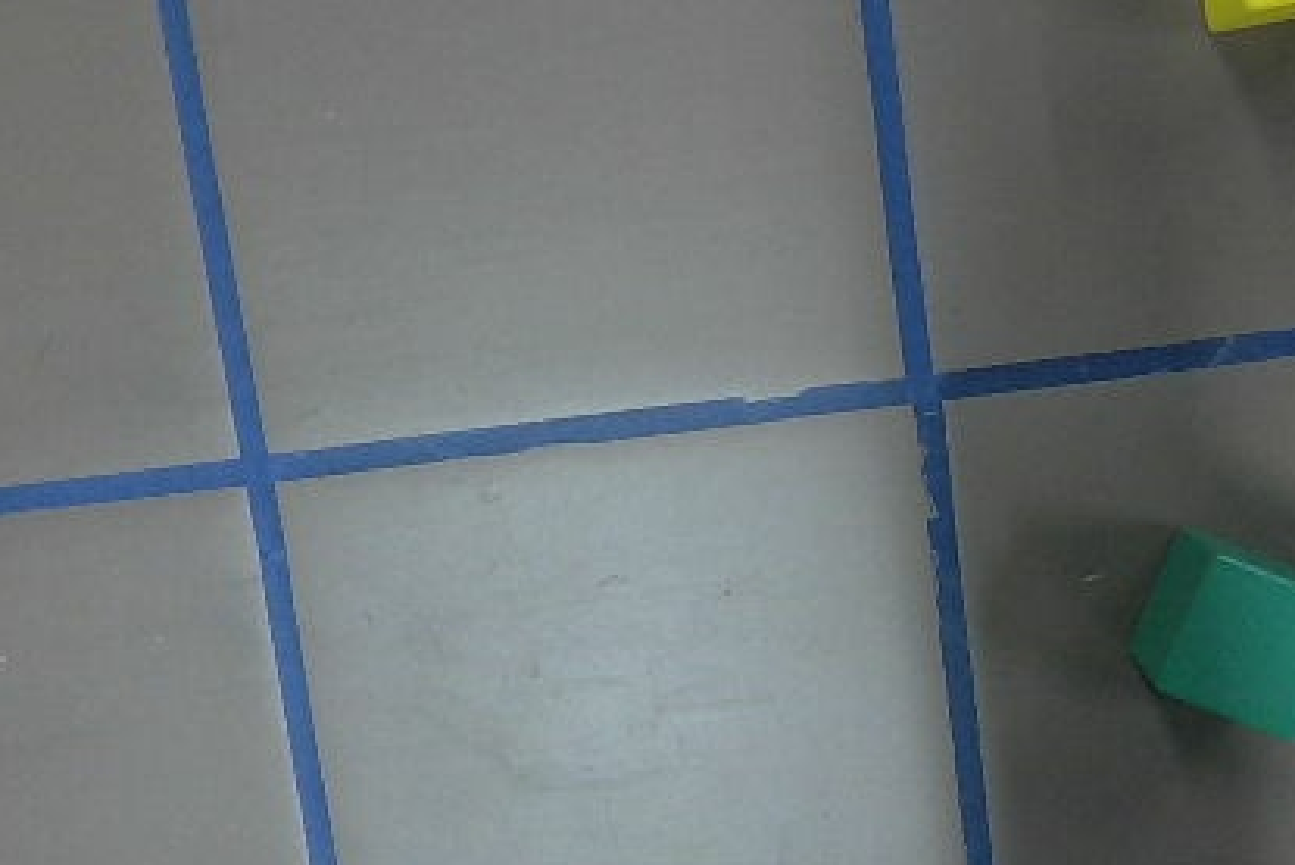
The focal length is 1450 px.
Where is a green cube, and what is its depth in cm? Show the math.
Location: (1243, 632)
Endpoints: (1205, 713), (1270, 564)
Size in the image = sqrt((1270 - 1205)**2 + (713 - 564)**2) = 163 px
Physical size ~ 5.2 cm
Depth = focal length * physical size / size in the image = 1450 * 5.2 / 163 = 46.3 cm
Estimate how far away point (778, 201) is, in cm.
50.2
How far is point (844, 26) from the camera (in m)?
0.493
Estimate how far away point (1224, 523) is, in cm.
51.0
